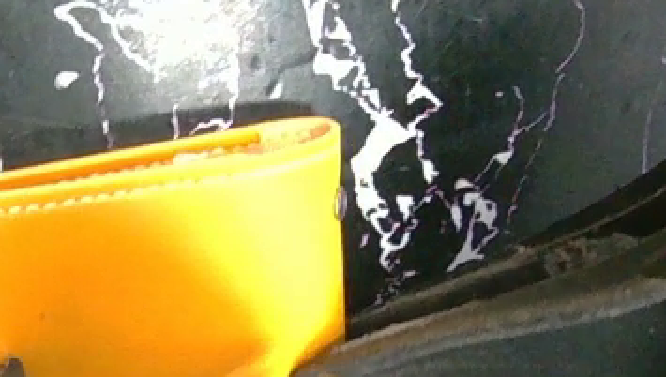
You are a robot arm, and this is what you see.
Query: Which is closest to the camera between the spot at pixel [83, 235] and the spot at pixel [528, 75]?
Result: The spot at pixel [83, 235] is in front.
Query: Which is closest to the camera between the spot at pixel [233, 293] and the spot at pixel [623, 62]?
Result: The spot at pixel [233, 293] is in front.
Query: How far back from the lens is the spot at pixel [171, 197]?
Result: About 14.1 cm from the camera.
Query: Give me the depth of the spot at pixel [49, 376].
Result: Approximately 14.3 cm.
